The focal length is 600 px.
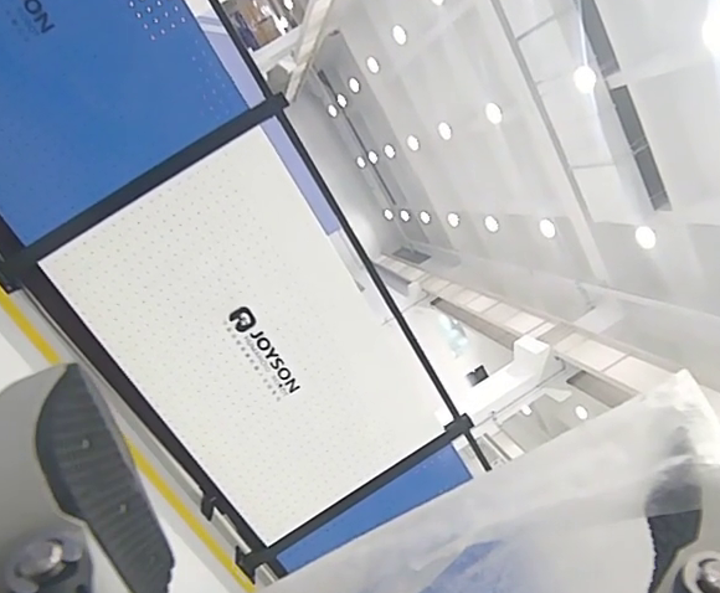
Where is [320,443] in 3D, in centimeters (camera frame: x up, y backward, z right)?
(-61.4, -244.3, -16.0)

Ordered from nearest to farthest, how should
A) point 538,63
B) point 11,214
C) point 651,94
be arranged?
point 11,214
point 651,94
point 538,63

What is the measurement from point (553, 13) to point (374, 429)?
912.4cm

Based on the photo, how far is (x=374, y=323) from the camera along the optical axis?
7.863 feet

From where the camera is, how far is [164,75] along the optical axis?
212.7 centimetres

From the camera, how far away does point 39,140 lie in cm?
210.5

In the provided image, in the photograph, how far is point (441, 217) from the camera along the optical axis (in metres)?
14.184

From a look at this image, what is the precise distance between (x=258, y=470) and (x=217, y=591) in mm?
501

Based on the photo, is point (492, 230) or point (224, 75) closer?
point (224, 75)

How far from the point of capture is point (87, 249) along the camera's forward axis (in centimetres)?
219.1

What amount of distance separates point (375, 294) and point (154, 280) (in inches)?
34.13

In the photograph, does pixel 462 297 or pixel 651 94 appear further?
pixel 462 297

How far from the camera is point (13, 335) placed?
1.962m

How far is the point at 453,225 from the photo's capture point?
46.878ft

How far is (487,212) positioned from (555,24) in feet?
15.907

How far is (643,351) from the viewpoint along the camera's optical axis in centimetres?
1108.0

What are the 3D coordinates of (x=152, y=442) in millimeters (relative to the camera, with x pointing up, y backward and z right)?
(-584, -2361, -834)

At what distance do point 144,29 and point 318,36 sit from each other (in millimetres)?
12176

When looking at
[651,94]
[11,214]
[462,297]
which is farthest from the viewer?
[462,297]

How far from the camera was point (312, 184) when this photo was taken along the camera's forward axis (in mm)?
2271

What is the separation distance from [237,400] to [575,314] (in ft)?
37.090

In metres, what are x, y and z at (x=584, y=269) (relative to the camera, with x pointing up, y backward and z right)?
(0.548, -12.178, 4.612)

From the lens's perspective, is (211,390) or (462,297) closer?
(211,390)
